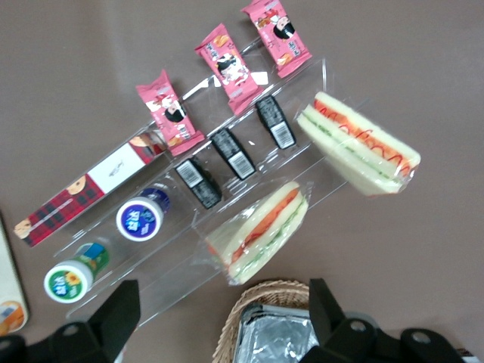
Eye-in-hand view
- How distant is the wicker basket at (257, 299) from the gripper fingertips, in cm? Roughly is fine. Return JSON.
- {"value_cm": 44}
